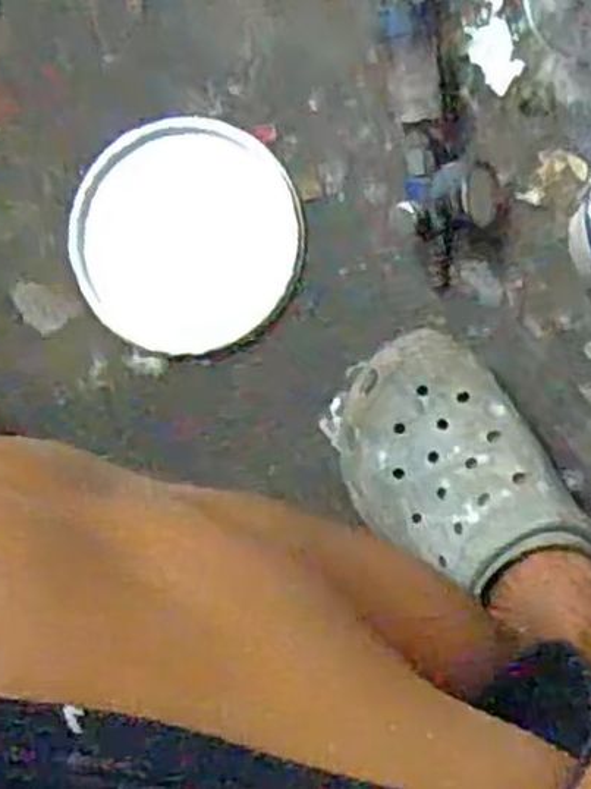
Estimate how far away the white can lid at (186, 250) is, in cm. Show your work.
Endpoints: (186, 116), (186, 357)
Real size ≈ 16.1 cm
Apparent size = 357 - 116 = 241 px
Focal length ≈ 1060 px
Distance from the camera = focal length × real size / apparent size = 1060 × 16.1 / 241 = 70.8 cm
